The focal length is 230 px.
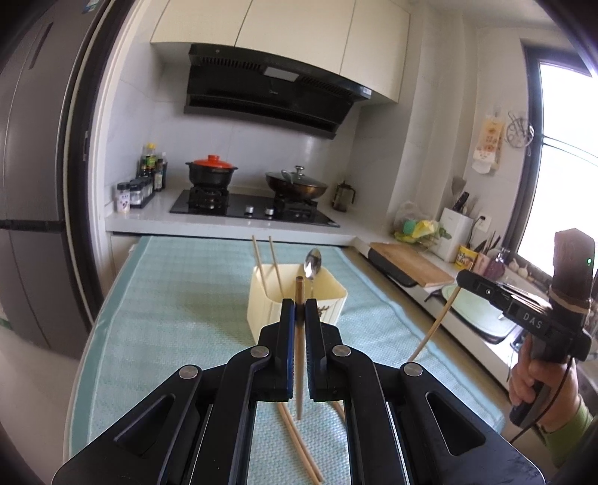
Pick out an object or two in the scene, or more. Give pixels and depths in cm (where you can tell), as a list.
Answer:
- cutting board (410,263): 77.5 cm
- red-lidded pot (210,173): 91.8 cm
- wooden chopstick (299,358)
- metal spoon (312,263): 48.5 cm
- cream utensil holder (328,298)
- wok (296,186): 101.4 cm

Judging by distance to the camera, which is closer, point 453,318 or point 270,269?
point 270,269

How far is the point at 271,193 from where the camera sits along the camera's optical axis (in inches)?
54.39

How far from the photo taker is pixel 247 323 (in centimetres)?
46.5

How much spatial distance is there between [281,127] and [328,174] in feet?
1.432

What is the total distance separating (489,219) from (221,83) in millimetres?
1488

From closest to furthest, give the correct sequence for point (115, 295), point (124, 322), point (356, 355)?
point (356, 355), point (124, 322), point (115, 295)

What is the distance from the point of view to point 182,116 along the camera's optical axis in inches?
40.18

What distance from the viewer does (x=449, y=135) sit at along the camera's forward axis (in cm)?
90.0

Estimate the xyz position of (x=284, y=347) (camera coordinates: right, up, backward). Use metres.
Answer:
(-0.005, -0.038, -0.082)

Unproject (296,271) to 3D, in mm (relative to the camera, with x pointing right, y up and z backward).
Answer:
(-1, -52, -491)

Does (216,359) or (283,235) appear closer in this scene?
(216,359)

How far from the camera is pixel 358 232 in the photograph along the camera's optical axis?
3.470 ft

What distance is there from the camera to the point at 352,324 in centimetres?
53.0

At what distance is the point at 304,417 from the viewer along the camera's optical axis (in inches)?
11.26

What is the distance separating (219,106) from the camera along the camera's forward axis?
0.996m

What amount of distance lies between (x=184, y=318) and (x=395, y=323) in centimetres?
52.6

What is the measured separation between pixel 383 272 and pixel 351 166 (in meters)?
0.857
